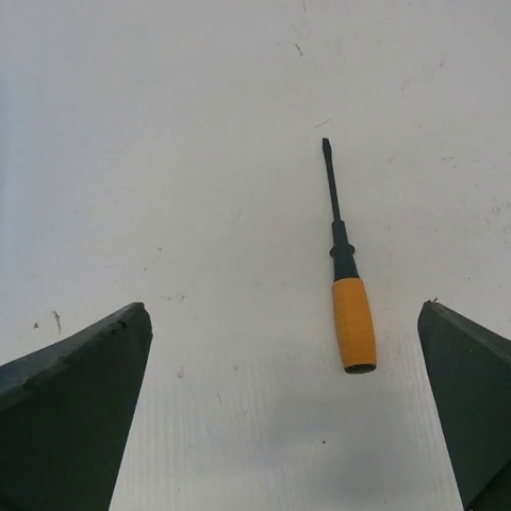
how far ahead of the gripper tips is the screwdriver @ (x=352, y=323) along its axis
59mm from the fingertips.
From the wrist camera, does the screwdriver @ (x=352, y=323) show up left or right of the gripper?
Hmm, right.
